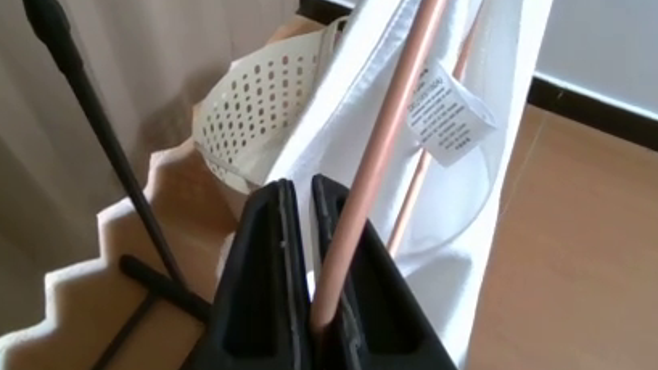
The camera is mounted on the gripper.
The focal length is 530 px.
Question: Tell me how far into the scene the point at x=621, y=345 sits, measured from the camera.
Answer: about 1151 mm

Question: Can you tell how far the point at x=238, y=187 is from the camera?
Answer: about 955 mm

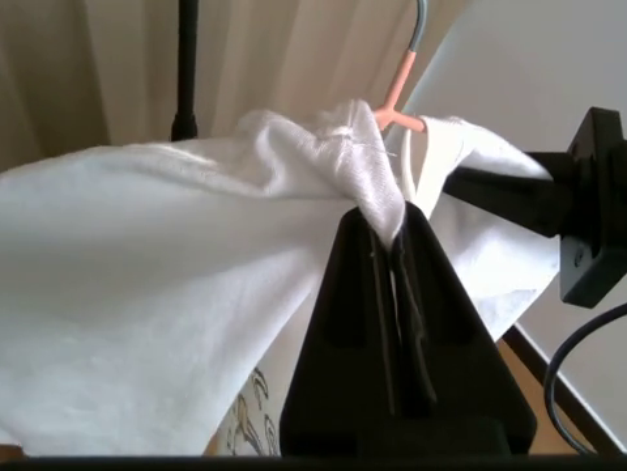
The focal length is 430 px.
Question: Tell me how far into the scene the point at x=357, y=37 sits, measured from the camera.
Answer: about 1041 mm

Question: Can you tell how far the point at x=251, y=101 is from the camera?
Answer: about 1025 mm

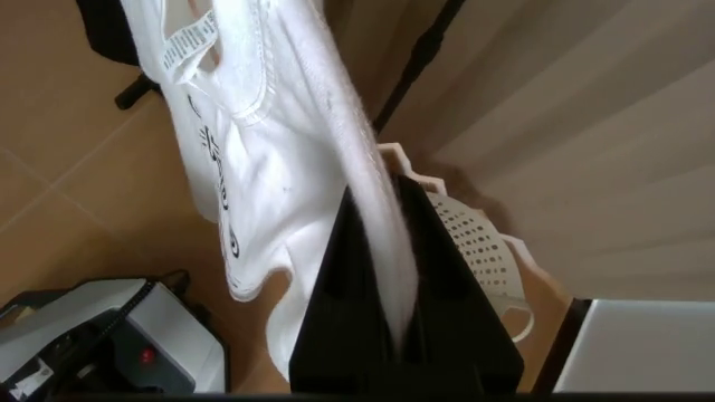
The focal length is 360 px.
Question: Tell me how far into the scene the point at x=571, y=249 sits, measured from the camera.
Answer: about 1144 mm

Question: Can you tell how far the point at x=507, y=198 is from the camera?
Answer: about 1134 mm

